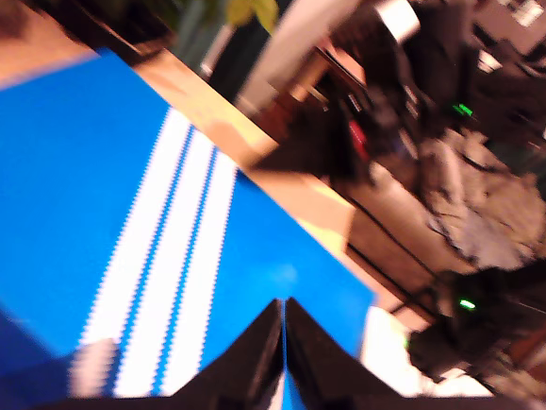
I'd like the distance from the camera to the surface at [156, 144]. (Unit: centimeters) 33.7 cm
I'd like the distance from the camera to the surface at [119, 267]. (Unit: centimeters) 24.7 cm
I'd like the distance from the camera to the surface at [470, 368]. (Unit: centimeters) 50.1 cm
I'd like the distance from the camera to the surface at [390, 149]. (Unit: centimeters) 31.6 cm
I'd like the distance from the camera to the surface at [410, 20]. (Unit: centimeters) 33.4 cm
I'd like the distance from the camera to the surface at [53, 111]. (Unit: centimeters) 29.3 cm
